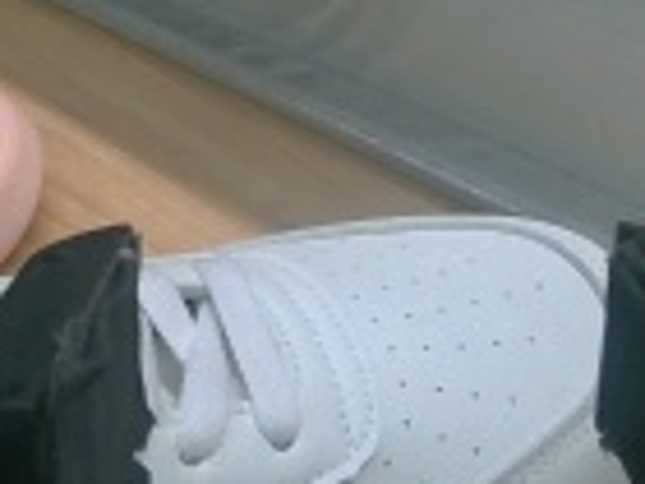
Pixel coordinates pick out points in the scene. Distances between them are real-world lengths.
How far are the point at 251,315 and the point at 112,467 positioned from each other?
9.7 centimetres

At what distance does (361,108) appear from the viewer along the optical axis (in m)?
0.34

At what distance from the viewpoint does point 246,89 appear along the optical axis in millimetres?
342

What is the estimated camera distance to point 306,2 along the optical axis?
14.95 inches

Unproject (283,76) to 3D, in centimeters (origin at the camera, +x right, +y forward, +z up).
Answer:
(-1.4, 34.9, 5.8)

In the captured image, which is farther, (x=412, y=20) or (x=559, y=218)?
(x=412, y=20)

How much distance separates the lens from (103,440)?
0.09 m

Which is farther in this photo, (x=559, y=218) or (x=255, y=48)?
(x=255, y=48)

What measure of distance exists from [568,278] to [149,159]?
16.1cm

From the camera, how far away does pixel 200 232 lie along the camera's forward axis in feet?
0.98

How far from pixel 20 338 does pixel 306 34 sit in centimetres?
29.8

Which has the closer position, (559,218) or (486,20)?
(559,218)

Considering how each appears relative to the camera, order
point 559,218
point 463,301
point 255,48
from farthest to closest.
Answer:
point 255,48 → point 559,218 → point 463,301

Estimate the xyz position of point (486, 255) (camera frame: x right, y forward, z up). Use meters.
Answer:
(0.034, 0.213, -0.003)

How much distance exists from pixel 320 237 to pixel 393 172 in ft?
0.32

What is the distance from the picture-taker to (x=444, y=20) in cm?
36.9

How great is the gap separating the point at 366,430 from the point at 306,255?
49 mm

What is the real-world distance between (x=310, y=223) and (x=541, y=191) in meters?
0.07

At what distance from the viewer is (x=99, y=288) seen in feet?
0.30

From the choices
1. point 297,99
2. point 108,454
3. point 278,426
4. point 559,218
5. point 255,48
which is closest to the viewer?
point 108,454

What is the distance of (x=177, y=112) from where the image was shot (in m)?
0.34

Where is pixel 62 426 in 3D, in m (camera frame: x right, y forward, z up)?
(-0.019, 0.074, -0.014)

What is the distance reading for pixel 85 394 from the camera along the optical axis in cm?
8.1
